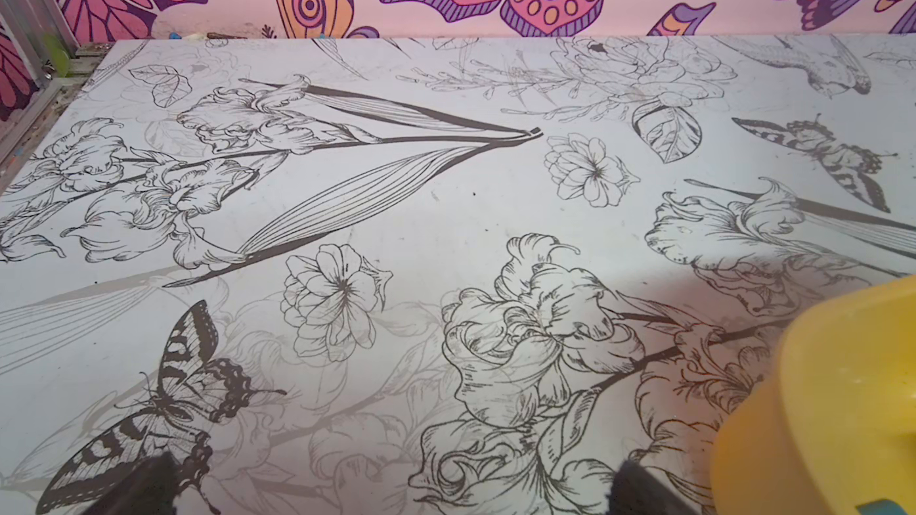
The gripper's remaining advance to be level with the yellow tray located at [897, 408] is 70 millimeters.
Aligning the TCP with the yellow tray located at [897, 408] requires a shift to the right.
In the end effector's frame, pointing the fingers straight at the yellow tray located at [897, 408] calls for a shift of 204 millimeters to the right and 53 millimeters down.
